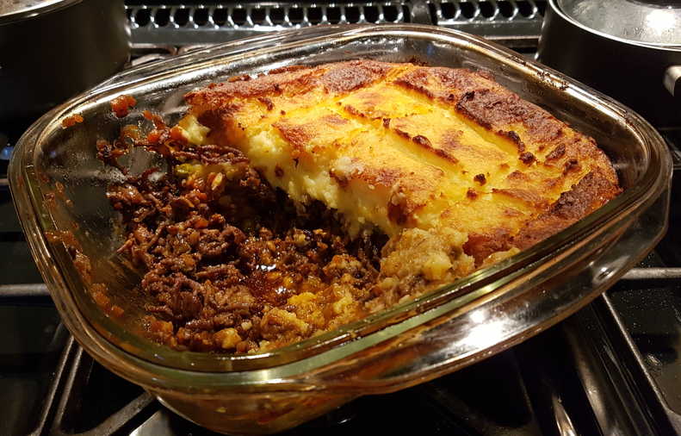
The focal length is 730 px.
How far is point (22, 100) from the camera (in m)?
0.401
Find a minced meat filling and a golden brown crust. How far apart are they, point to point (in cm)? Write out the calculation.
Minced meat filling: pixel (237, 256), depth ≈ 36.4 cm
Golden brown crust: pixel (424, 146), depth ≈ 34.1 cm
Difference in the image plane ≈ 10.5 cm
Depth difference = 36.4 - 34.1 = 2.3 cm
Total distance = √(difference in the image plane² + depth difference²) = √(10.5² + 2.3²) = 10.7 cm
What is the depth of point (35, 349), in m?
0.327
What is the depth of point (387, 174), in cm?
33.3
